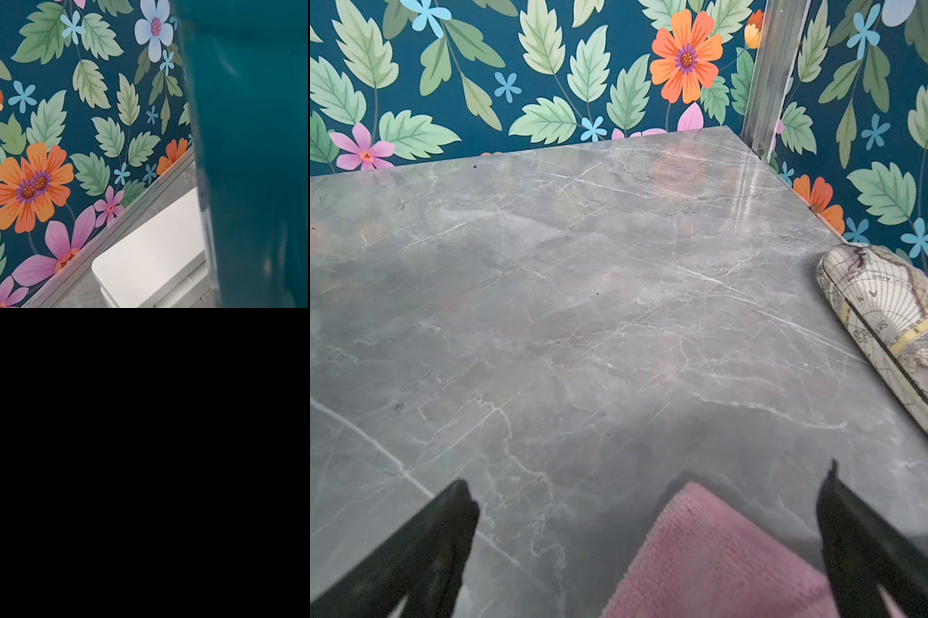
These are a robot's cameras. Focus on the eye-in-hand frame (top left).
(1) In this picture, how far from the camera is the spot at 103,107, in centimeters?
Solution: 40 cm.
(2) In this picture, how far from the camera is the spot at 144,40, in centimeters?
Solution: 44 cm.
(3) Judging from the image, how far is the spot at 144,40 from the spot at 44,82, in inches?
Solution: 6 in.
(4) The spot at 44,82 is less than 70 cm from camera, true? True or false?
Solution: True.
